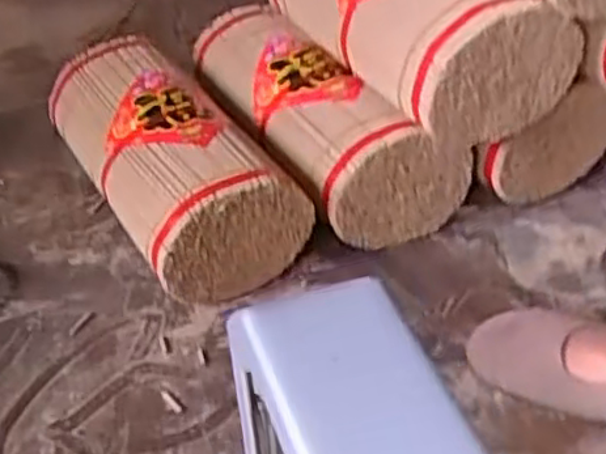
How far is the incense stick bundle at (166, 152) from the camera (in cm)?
79.1
